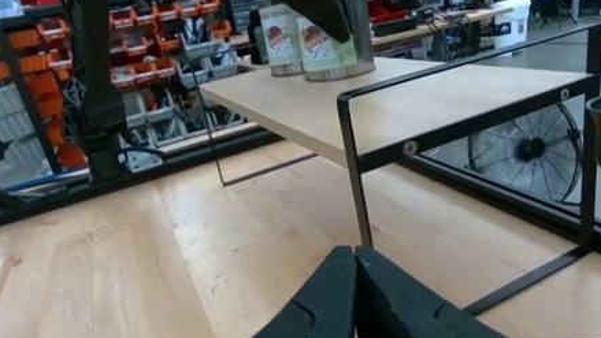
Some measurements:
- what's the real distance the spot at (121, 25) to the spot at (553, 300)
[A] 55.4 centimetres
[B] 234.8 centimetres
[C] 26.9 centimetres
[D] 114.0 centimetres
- B
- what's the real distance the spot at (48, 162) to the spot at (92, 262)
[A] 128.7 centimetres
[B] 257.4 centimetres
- B
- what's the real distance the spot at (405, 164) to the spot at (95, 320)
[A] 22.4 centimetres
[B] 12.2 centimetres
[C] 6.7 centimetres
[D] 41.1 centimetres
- D
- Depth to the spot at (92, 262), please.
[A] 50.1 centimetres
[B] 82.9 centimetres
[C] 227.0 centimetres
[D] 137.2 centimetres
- A
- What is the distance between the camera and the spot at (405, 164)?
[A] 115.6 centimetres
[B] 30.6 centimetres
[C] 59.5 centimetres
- C
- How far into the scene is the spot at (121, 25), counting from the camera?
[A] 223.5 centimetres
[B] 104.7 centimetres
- A
